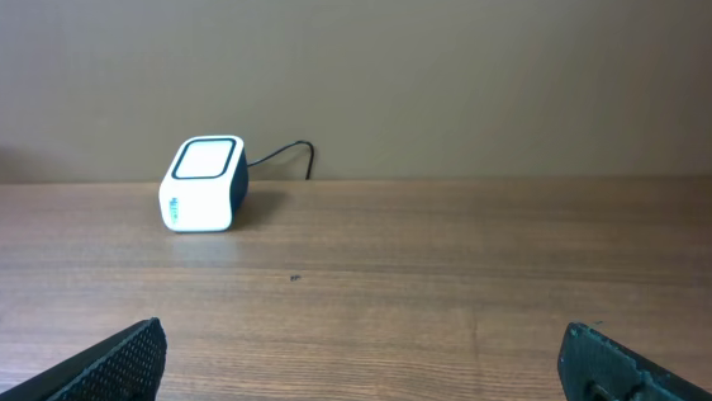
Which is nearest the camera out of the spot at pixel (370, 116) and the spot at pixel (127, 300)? the spot at pixel (127, 300)
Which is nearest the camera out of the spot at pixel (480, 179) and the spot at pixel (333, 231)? the spot at pixel (333, 231)
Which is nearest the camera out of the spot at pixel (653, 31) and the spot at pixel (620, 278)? the spot at pixel (620, 278)
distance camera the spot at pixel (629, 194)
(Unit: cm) approximately 54.6 centimetres
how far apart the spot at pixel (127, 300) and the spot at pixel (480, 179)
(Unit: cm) approximately 48.1 centimetres
